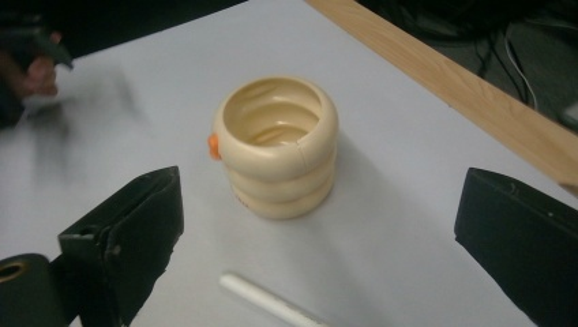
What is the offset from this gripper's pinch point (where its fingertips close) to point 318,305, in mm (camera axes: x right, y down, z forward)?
(15, 108, 124)

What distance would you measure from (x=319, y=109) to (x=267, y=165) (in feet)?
0.250

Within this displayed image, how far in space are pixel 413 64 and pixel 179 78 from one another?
342 millimetres

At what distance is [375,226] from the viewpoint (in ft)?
0.891

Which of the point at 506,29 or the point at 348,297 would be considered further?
the point at 506,29

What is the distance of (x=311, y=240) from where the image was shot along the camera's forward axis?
26.9 cm

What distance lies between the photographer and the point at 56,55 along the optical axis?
0.306 meters

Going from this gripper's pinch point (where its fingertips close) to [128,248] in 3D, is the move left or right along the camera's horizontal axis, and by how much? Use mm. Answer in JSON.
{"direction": "left", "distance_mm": 43}

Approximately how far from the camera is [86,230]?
58 mm

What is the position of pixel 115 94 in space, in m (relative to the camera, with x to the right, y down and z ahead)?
(-0.246, -0.097, 0.417)

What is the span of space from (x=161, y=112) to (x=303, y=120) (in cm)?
21.1

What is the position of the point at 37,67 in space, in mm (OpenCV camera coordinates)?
(-276, -105, 323)

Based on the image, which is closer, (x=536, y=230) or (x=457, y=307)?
(x=536, y=230)

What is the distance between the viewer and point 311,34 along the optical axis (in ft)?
1.526

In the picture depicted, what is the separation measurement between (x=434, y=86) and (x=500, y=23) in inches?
57.59

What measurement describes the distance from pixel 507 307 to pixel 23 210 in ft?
1.520

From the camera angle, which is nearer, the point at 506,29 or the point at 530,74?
the point at 530,74

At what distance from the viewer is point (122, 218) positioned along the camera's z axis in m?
0.062

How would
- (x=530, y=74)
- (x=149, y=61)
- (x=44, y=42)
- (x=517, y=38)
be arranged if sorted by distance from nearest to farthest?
(x=44, y=42), (x=149, y=61), (x=530, y=74), (x=517, y=38)

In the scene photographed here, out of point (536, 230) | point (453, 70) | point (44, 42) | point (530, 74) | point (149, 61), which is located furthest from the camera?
point (530, 74)

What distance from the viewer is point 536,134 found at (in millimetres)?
343

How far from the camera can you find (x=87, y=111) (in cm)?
40.1

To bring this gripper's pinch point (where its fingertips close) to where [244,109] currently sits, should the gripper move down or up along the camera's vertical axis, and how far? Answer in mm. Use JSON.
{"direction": "up", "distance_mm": 54}

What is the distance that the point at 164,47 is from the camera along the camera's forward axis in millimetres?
480

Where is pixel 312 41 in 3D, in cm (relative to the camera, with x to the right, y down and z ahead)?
(3.7, -18.7, 45.3)

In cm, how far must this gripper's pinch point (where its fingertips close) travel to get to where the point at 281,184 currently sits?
12.0

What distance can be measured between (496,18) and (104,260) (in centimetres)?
184.3
